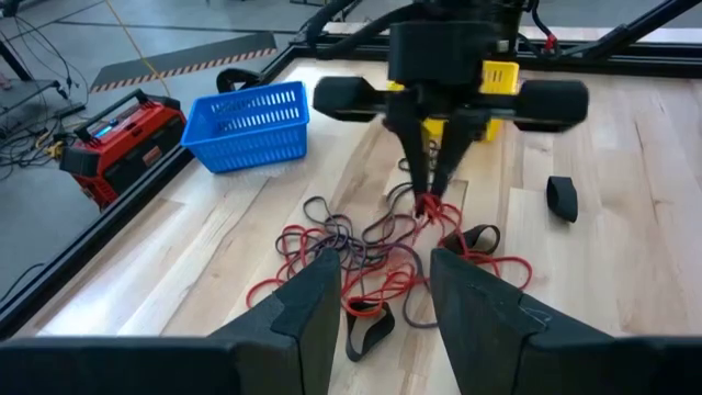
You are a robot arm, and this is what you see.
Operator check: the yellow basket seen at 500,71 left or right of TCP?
right
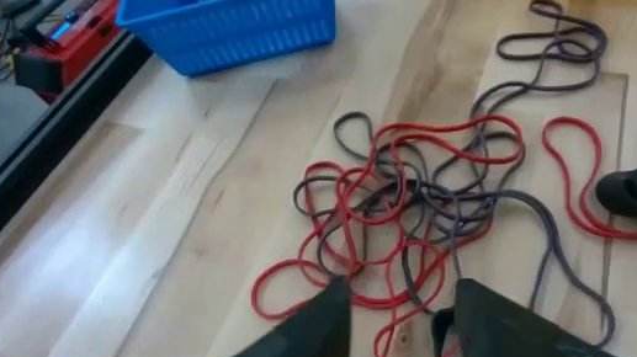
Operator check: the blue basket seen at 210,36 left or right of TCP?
left
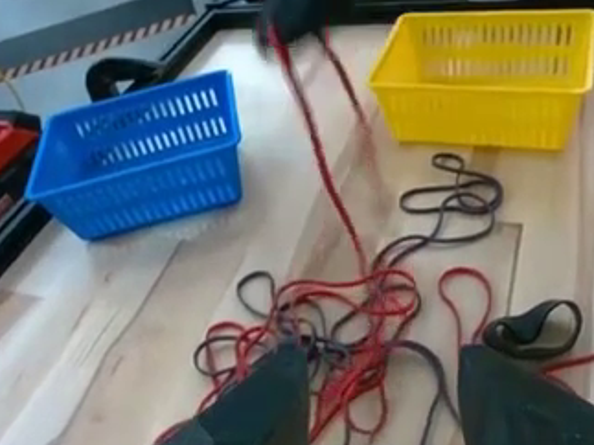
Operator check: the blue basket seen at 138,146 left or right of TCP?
left
